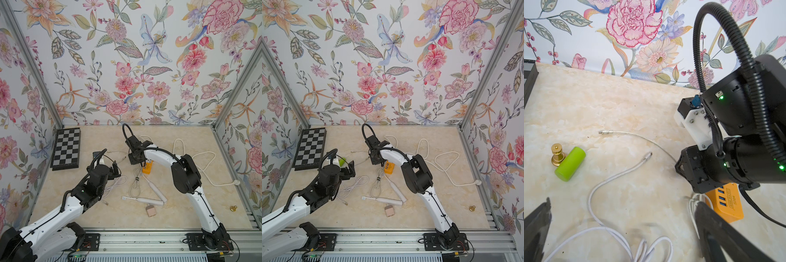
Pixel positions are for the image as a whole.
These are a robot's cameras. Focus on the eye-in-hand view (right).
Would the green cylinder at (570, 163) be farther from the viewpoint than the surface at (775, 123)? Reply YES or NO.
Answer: YES
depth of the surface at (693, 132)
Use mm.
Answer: 261 millimeters
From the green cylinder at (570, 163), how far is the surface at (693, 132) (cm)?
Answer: 21.9 centimeters
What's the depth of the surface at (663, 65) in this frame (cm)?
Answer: 53.7 centimeters
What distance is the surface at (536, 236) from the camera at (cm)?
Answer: 7.0 centimeters
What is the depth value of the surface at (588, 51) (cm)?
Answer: 44.8 centimeters
